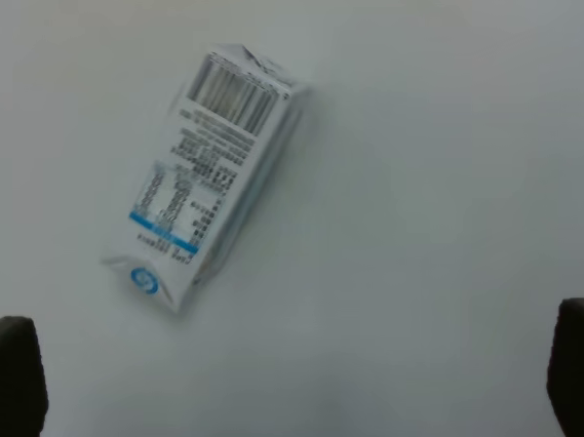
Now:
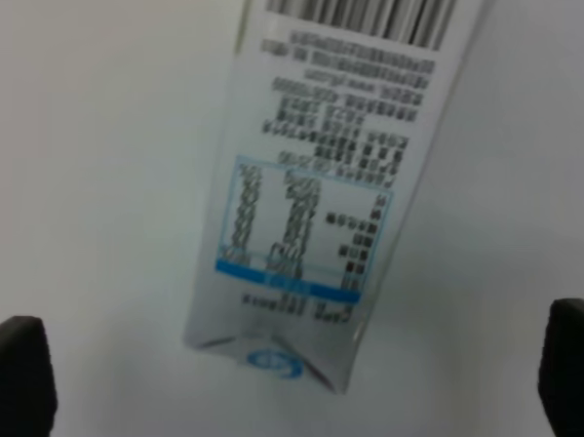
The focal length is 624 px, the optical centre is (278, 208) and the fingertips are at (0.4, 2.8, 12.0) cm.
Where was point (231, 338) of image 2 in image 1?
[125, 258]
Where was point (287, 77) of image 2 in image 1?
[188, 129]
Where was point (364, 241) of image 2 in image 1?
[206, 221]
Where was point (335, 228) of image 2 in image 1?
[194, 210]
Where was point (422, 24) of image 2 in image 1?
[252, 122]
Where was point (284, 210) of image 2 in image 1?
[171, 194]
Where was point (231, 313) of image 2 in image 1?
[129, 242]
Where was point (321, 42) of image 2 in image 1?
[207, 118]
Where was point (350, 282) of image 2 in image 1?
[194, 241]
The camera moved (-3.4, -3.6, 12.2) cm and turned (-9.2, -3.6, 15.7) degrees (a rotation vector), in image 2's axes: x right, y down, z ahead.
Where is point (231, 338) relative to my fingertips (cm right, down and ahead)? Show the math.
In image 1: (125, 258)
Lens distortion: small
Corrected for the turn = (125, 258) rotated by (9.2, 3.6, -15.7) degrees = (172, 192)
Parallax in y = 192 - 338 = -146 px
Pixels from centre = 192 - 208 = -16 px
Depth = (focal length * move down - pixels from centre * move ahead) / parallax = (624 * (-3.6) - (-16) * 12.2) / (-146) = (-2246.4 - (-195.2)) / (-146) = -2051.2 / (-146) = 14.0 cm
Right of the camera = (x - centre x) * depth / focal length = (231 - 278) * 14.0 / 624 = -1.1 cm
Down from the camera = (y - centre y) * depth / focal length = (338 - 208) * 14.0 / 624 = 2.9 cm
Offset = (right, down, depth) - fingertips = (-1.1, 2.9, 14.0) - (0.4, 2.8, 12.0) = (-1.5, 0.1, 2.0) cm
If I closed now, would that point be between the fingertips? no
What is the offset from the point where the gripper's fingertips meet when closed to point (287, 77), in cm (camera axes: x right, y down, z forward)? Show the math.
In image 1: (188, 129)
Lens distortion: small
Corrected for the turn = (188, 129) rotated by (9.2, 3.6, -15.7) degrees = (193, 50)
Parallax in x = 193 - 287 = -94 px
Pixels from centre = 193 - 278 = -85 px
Depth = (focal length * move right - pixels from centre * move ahead) / parallax = (624 * (-3.4) - (-85) * 12.2) / (-94) = (-2121.6 - (-1037)) / (-94) = -1084.6 / (-94) = 11.5 cm
Right of the camera = (x - centre x) * depth / focal length = (287 - 278) * 11.5 / 624 = 0.2 cm
Down from the camera = (y - centre y) * depth / focal length = (77 - 208) * 11.5 / 624 = -2.4 cm
Offset = (right, down, depth) - fingertips = (0.2, -2.4, 11.5) - (0.4, 2.8, 12.0) = (-0.2, -5.2, -0.5) cm
If I closed now, would that point be between the fingertips? no
